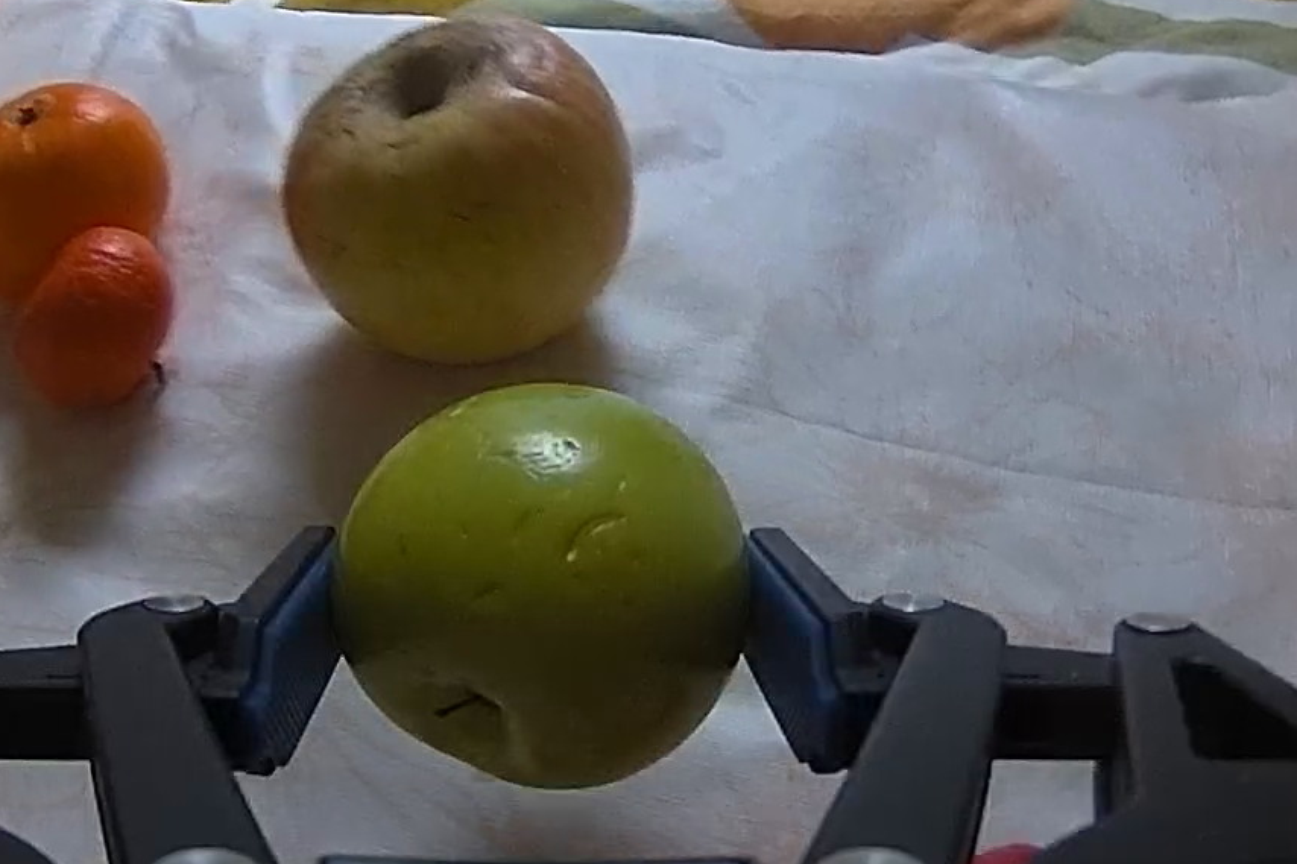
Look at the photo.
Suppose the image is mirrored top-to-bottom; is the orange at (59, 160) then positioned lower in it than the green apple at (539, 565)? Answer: yes
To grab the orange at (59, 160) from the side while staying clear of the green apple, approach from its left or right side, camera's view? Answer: left
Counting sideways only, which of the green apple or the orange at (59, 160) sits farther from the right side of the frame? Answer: the orange
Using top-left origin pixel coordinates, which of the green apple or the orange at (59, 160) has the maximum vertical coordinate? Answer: the green apple
